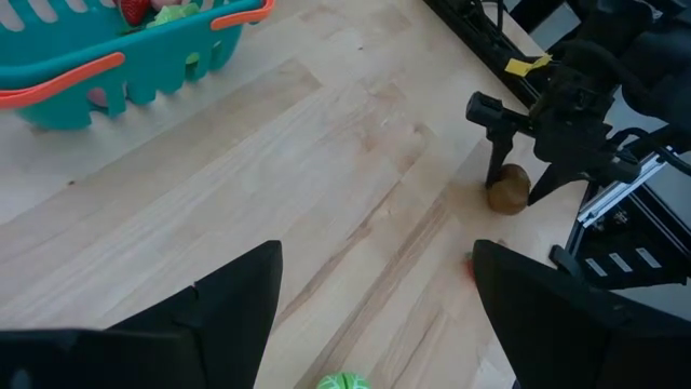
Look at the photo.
To line the gripper up with the teal slotted plastic basket seen at column 68, row 55, it needs to move 174 mm left.
In the gripper's camera frame, the direction toward the teal slotted plastic basket seen at column 68, row 55 is up.
The forward offset of the teal slotted plastic basket seen at column 68, row 55 from the gripper's fingertips along the tool axis is 121 mm.
